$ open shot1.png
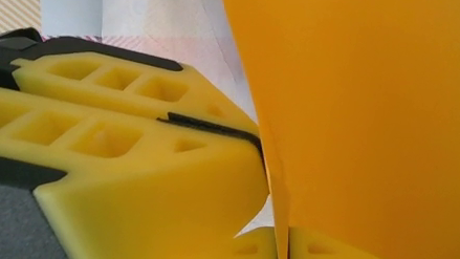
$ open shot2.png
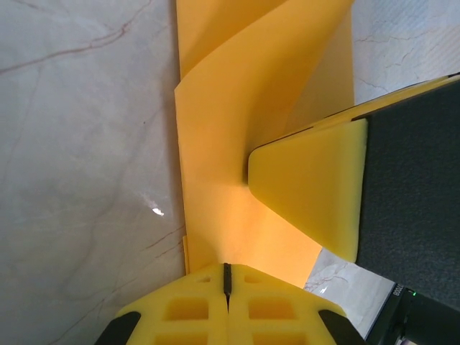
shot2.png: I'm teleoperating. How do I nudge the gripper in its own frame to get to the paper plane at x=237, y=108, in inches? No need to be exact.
0 inches to the right, 2 inches up and 1 inch forward in the hand's frame.
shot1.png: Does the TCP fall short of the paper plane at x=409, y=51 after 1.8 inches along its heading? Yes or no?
No.
